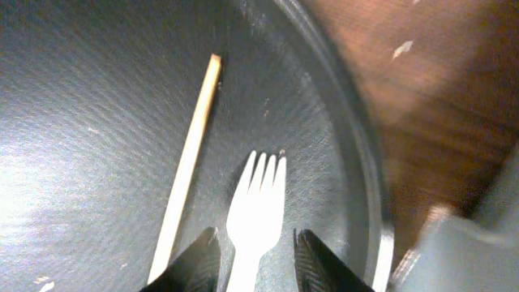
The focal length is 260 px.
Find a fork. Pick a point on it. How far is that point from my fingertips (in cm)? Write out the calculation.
Where the fingertips would meet: pixel (256, 242), depth ≈ 9.5 cm
Fork: pixel (255, 218), depth ≈ 14.6 cm
Forward = object depth - fingertip depth = 14.6 - 9.5 = 5.1 cm
Right of the fingertips ≈ -0.1 cm
Down from the fingertips ≈ 0.6 cm
Straight-line distance = sqrt(forward^2 + right^2 + down^2) = sqrt(5.1^2 + (-0.1)^2 + 0.6^2) = 5.1 cm
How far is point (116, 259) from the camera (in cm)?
16.1
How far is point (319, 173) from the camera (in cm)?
14.4
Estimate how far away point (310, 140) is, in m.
0.140
